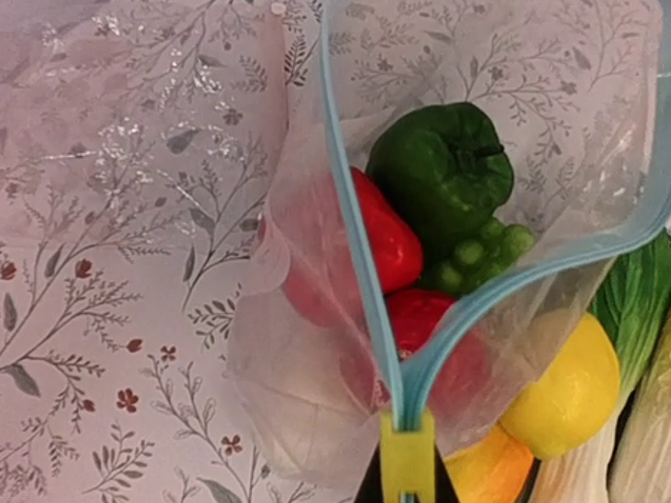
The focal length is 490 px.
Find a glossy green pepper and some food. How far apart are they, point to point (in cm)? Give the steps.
Glossy green pepper: at (439, 163), depth ≈ 23.2 cm
Food: at (562, 409), depth ≈ 21.8 cm
Gap in the image plane ≈ 13.5 cm
Depth gap = 23.2 - 21.8 = 1.4 cm
Straight-line distance = sqrt(gap in the image plane^2 + depth gap^2) = sqrt(13.5^2 + 1.4^2) = 13.6 cm
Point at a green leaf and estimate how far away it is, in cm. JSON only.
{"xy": [223, 495], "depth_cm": 26.4}
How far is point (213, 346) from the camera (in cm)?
30.5
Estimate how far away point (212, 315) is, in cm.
31.4
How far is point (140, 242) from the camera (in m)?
0.327
